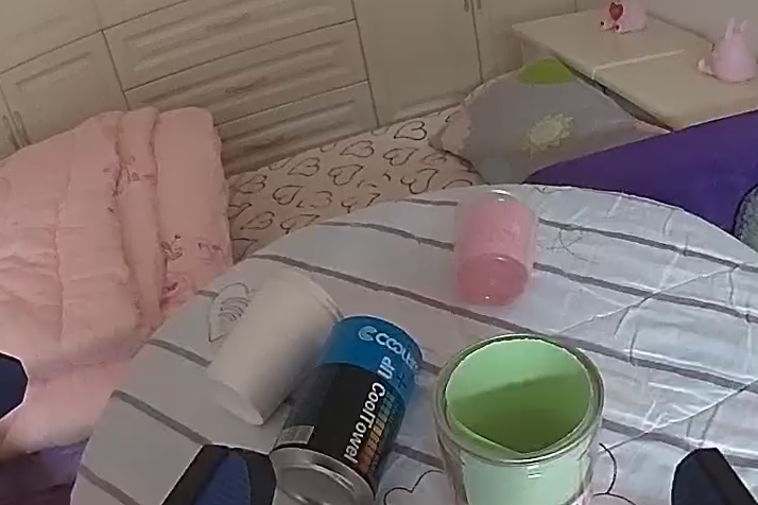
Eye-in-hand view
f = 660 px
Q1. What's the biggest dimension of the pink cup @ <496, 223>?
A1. about 3.3 inches

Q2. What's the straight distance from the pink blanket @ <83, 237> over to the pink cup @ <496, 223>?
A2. about 34.2 inches

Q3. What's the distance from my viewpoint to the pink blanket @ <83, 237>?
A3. about 39.9 inches

